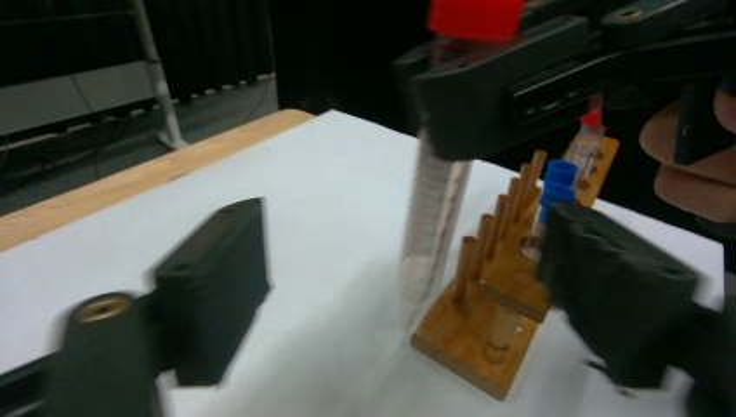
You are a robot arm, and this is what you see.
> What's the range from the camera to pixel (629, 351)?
around 65 mm
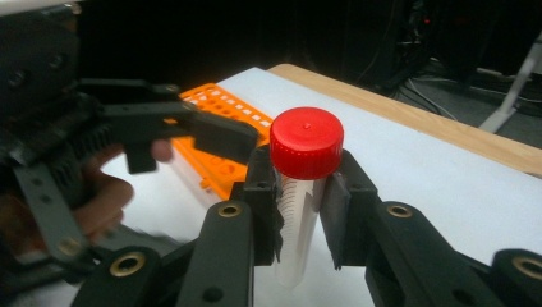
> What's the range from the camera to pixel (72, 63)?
around 143 mm
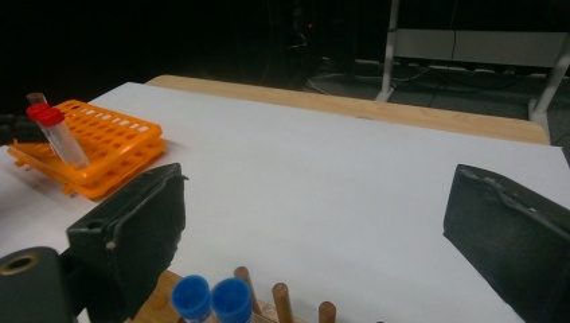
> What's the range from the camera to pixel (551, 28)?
around 1496 mm
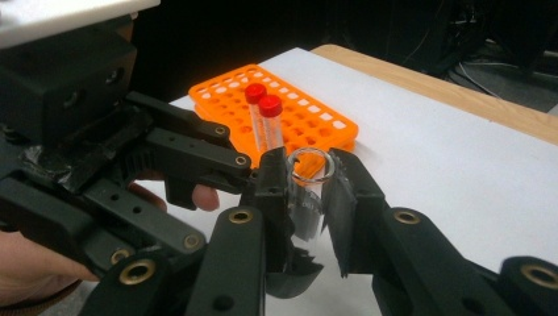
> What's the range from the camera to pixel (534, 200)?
around 284 mm
